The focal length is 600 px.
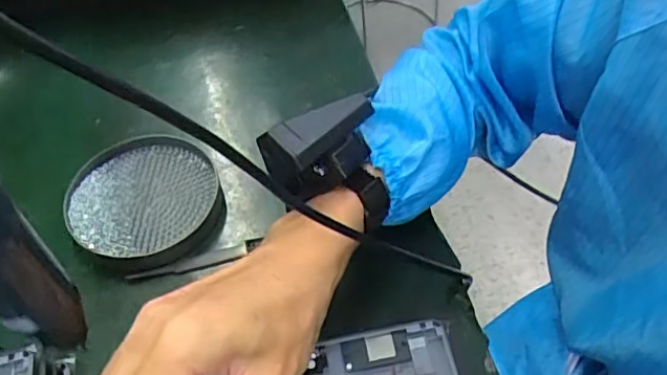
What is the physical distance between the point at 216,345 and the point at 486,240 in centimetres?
111.0

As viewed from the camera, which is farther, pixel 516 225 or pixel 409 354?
pixel 516 225

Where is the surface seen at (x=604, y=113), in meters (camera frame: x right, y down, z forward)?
(0.144, -0.039, 0.316)

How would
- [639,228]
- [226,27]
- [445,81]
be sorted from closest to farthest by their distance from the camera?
1. [639,228]
2. [445,81]
3. [226,27]

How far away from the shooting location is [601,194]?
34.8 cm

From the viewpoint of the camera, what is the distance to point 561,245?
41.1 centimetres

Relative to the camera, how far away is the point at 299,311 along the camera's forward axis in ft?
0.98

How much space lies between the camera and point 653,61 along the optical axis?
0.28 m

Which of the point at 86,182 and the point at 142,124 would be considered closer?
the point at 86,182

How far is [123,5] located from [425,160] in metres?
0.40

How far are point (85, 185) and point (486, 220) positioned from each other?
0.99m

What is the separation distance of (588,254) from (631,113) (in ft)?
0.36

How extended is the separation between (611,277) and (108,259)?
1.085ft

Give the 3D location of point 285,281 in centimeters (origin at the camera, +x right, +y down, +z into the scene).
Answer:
(-2.4, 4.8, 30.4)

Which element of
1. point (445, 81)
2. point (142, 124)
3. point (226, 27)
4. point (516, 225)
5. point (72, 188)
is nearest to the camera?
point (445, 81)

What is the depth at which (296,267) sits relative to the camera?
312mm

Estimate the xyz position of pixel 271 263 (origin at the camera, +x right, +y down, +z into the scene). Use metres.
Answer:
(-0.033, 0.040, 0.312)

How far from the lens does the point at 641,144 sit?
0.31 metres

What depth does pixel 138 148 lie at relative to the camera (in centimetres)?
49.3

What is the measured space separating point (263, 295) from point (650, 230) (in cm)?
20.8

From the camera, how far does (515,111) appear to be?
0.40 m

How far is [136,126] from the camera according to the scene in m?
0.52

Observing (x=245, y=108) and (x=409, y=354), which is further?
(x=245, y=108)
